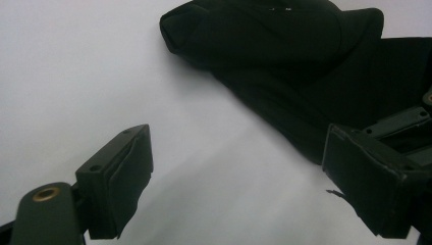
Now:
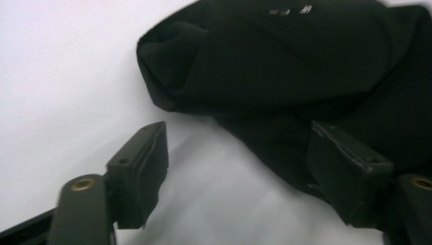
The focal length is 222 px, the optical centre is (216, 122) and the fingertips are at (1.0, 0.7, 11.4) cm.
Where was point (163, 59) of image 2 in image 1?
[179, 27]
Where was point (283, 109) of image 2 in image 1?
[262, 65]
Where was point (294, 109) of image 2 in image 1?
[270, 66]
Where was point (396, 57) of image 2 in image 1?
[346, 45]
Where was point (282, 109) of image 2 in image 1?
[262, 65]
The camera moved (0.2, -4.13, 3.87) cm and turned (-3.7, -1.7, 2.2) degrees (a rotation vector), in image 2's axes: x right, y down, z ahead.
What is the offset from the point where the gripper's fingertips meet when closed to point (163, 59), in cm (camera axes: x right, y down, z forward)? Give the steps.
Match in image 1: (179, 27)
Lens distortion: small
Corrected for the turn = (179, 27) rotated by (3.7, 1.7, -2.2) degrees = (181, 11)
Disparity in y = 11 - 59 = -48 px
Pixels from centre = 11 - 122 = -111 px
Depth = (focal length * move down - pixels from centre * move ahead) / disparity = (222 * (-4.13) - (-111) * 3.87) / (-48) = (-916.86 - (-429.57)) / (-48) = -487.29 / (-48) = 10.2 cm
Right of the camera = (x - centre x) * depth / focal length = (163 - 216) * 10.2 / 222 = -2.4 cm
Down from the camera = (y - centre y) * depth / focal length = (59 - 122) * 10.2 / 222 = -2.9 cm
Offset = (right, down, depth) - fingertips = (-2.4, -2.9, 10.2) - (1.0, 0.7, 11.4) = (-3.4, -3.6, -1.2) cm
Would closing now pinch that exact spot? no
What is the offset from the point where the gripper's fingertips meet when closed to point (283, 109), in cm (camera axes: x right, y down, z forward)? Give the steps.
Match in image 1: (262, 65)
Lens distortion: small
Corrected for the turn = (262, 65) rotated by (3.7, 1.7, -2.2) degrees = (267, 47)
Disparity in y = 47 - 109 = -62 px
Pixels from centre = 47 - 122 = -75 px
Depth = (focal length * move down - pixels from centre * move ahead) / disparity = (222 * (-4.13) - (-75) * 3.87) / (-62) = (-916.86 - (-290.25)) / (-62) = -626.61 / (-62) = 10.1 cm
Right of the camera = (x - centre x) * depth / focal length = (283 - 216) * 10.1 / 222 = 3.0 cm
Down from the camera = (y - centre y) * depth / focal length = (109 - 122) * 10.1 / 222 = -0.6 cm
Offset = (right, down, depth) - fingertips = (3.0, -0.6, 10.1) - (1.0, 0.7, 11.4) = (2.0, -1.3, -1.3) cm
Would closing now pinch that exact spot? maybe
